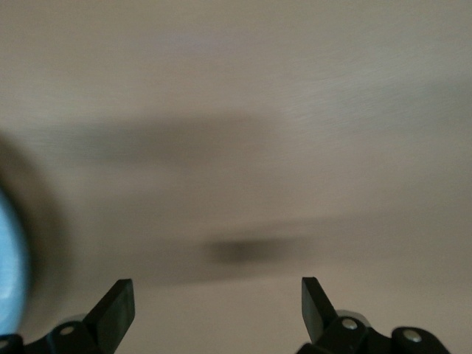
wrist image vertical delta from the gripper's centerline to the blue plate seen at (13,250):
up 8 mm
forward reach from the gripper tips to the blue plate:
30 mm
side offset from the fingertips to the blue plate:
left 141 mm
